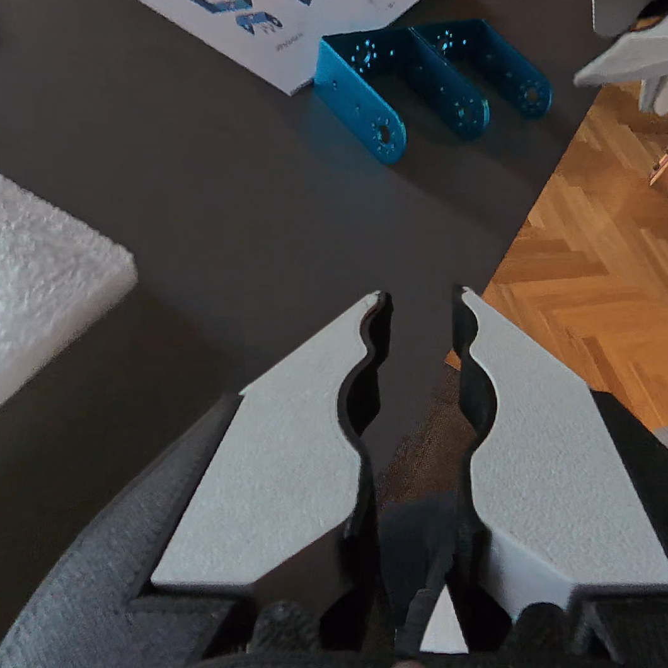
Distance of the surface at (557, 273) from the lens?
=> Its depth is about 1911 mm.
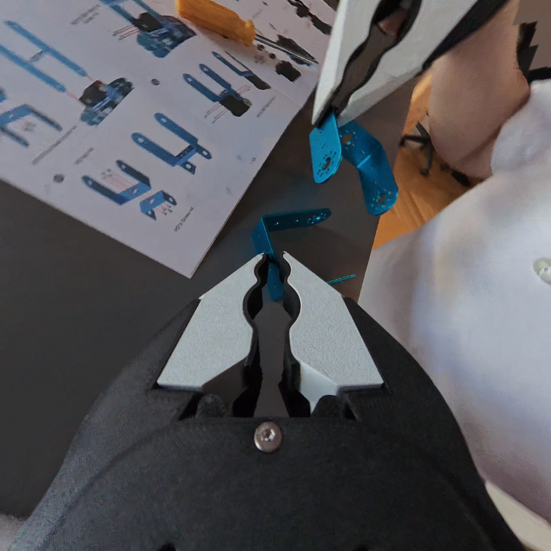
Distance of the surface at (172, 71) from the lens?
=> Its depth is about 174 mm.
